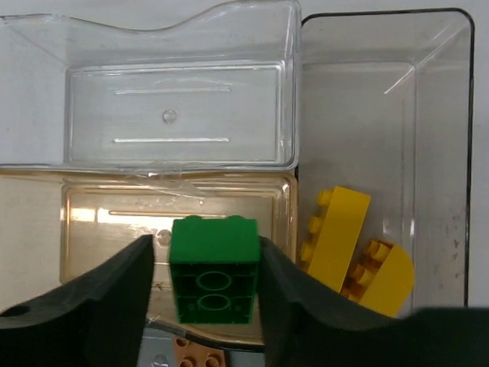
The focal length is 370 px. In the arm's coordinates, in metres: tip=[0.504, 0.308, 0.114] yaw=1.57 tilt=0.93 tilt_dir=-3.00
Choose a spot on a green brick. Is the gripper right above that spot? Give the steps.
Green brick: pixel (214, 252)
Going straight down, the gripper lands at: (203, 246)
Offset right in the picture: about 0.009 m
Offset up in the picture: about -0.001 m
Picture right, in the arm's axes = (cos(yaw), sin(yaw)) = (cos(1.57), sin(1.57)) = (0.001, 1.000)
Picture up, in the arm's axes = (-sin(yaw), cos(yaw)) = (-1.000, 0.001)
Move = offset right * picture right + offset up * picture up = 0.009 * (0.001, 1.000) + (-0.001) * (-1.000, 0.001) = (0.001, 0.009) m
Target = tip + move = (0.504, 0.308) + (0.001, 0.009) = (0.505, 0.317) m
Distance to move = sqrt(0.001^2 + 0.009^2) = 0.009 m
Lined up (within 0.02 m)? 0.009 < 0.02, so yes
